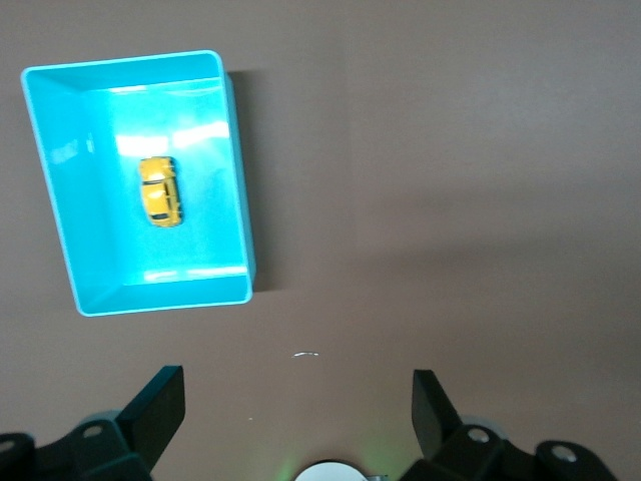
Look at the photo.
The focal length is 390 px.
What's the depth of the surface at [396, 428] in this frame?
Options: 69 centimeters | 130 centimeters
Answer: 69 centimeters
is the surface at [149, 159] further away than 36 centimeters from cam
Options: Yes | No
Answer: Yes
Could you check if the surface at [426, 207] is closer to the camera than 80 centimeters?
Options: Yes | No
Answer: Yes
